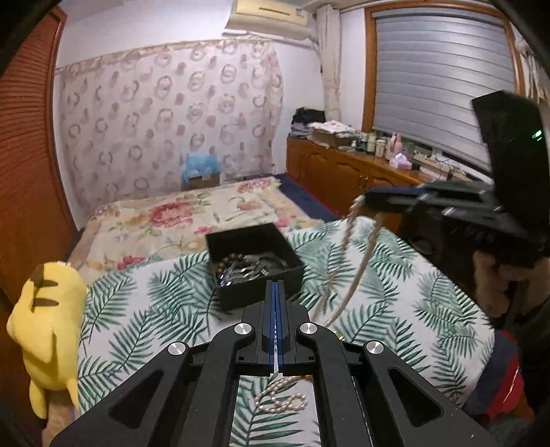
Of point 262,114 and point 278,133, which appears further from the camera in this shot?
point 278,133

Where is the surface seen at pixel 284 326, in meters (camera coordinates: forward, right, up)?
(0.082, 0.004, -0.038)

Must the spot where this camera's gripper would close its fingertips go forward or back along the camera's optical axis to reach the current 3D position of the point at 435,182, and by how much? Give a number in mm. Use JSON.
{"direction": "forward", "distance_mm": 20}

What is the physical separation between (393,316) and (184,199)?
1290mm

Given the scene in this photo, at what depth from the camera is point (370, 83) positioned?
1503mm

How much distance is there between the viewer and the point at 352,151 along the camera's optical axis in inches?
65.36

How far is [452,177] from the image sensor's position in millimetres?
1106

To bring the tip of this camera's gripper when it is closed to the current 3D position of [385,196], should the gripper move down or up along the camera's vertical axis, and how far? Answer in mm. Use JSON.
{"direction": "up", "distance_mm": 63}

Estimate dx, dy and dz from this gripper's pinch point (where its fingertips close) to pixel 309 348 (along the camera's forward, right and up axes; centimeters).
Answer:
(-5.8, 1.3, -0.9)

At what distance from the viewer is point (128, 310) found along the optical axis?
0.867 ft

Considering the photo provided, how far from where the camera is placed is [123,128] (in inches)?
54.77

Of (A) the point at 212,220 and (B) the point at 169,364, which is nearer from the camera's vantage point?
(B) the point at 169,364

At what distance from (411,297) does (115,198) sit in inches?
91.88

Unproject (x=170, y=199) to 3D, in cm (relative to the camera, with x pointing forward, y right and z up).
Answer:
(125.3, -68.0, 22.5)

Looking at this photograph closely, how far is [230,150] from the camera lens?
2037 mm

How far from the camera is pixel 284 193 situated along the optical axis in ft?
4.566

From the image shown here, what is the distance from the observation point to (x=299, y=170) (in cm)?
221.5

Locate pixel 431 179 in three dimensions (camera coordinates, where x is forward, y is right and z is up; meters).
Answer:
(1.189, 1.143, 0.398)

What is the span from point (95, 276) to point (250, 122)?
1954 millimetres

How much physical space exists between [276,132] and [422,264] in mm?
2143

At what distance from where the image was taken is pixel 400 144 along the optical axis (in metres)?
1.372

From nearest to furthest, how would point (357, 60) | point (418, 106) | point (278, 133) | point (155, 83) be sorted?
point (418, 106), point (155, 83), point (357, 60), point (278, 133)

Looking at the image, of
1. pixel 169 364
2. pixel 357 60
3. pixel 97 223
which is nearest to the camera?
pixel 169 364

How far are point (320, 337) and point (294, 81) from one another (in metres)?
2.527

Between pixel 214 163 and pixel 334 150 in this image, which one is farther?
pixel 214 163

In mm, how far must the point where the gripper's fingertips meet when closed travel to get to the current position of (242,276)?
207

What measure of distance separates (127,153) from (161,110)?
0.507 metres
